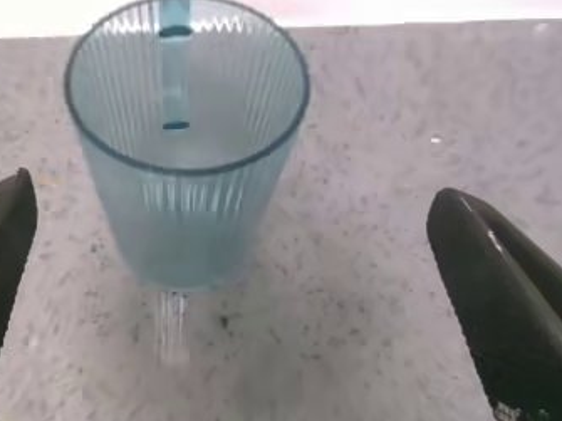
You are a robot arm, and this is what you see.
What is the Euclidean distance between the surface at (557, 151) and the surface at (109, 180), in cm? 26.8 centimetres
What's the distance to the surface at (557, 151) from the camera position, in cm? 34.1 centimetres
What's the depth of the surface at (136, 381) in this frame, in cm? 23.1 centimetres
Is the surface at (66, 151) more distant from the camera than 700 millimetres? No
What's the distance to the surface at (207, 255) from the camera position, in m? 0.225 metres
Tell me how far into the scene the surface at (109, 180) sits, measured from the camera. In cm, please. 17.9 centimetres
